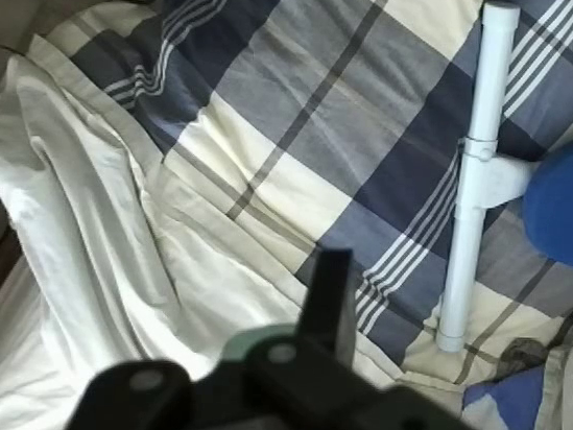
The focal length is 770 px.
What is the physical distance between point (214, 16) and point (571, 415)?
1.711 ft

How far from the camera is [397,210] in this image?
71.7 cm

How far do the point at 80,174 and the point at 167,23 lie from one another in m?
0.156

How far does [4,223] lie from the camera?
4.654 ft

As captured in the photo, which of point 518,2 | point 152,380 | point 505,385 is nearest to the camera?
point 152,380

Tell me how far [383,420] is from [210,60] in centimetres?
62.0

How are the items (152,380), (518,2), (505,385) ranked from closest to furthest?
(152,380) < (518,2) < (505,385)

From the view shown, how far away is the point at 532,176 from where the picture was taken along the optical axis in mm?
699

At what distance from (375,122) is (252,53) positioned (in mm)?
124

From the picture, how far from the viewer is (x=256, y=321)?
0.735 metres

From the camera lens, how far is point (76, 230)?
0.724 metres

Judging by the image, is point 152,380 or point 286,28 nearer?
point 152,380

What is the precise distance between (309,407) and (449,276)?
2.248ft

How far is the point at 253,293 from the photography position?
72.6 centimetres

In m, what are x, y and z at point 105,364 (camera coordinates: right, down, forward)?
(-0.159, 0.135, 0.737)

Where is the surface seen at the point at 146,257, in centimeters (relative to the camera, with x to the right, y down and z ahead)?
(-12.2, 3.7, 72.0)

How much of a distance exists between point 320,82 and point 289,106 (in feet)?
0.115

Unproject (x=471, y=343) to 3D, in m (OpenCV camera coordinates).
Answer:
(0.201, 0.141, 0.820)

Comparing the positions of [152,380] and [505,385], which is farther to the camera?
[505,385]

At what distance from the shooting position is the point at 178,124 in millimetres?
705

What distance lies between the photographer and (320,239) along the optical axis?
0.727m

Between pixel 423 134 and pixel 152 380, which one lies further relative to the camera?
pixel 423 134

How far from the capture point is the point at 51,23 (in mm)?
1258
